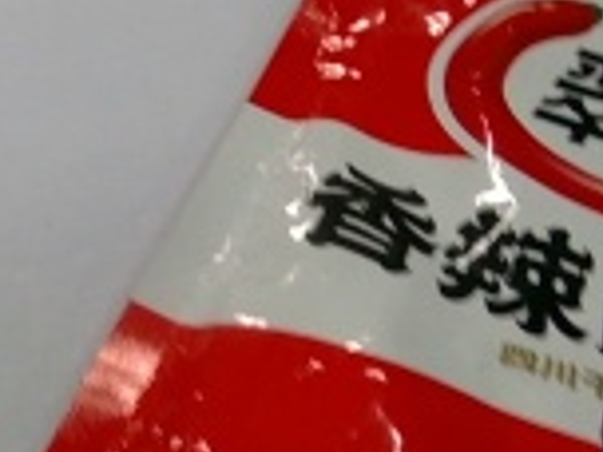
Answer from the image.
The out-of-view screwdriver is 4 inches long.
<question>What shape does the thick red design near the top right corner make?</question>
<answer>It makes a curved arc, like part of a ring.</answer>
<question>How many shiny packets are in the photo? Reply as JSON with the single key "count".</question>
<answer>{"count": 1}</answer>
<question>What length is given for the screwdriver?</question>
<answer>The screwdriver's length is given as 4 inches.</answer>
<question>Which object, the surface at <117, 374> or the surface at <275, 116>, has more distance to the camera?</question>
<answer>surface at <275, 116></answer>
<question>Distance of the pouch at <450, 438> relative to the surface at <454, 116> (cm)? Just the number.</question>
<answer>7.5</answer>
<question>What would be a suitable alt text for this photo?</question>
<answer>A close-up of a glossy red and white packet with black Chinese characters, lying on a plain pale surface.</answer>
